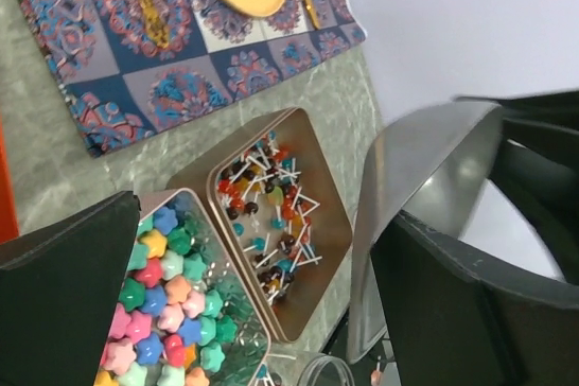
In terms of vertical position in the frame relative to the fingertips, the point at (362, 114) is further up.
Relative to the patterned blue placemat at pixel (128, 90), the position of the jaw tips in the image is lower.
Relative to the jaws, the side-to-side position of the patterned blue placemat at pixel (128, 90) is 113 mm to the left.
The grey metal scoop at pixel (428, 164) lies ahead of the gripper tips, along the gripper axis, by 6 mm.
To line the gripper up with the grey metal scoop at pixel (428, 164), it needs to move 60 mm to the right.
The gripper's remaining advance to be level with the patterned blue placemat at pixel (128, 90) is 180 mm.
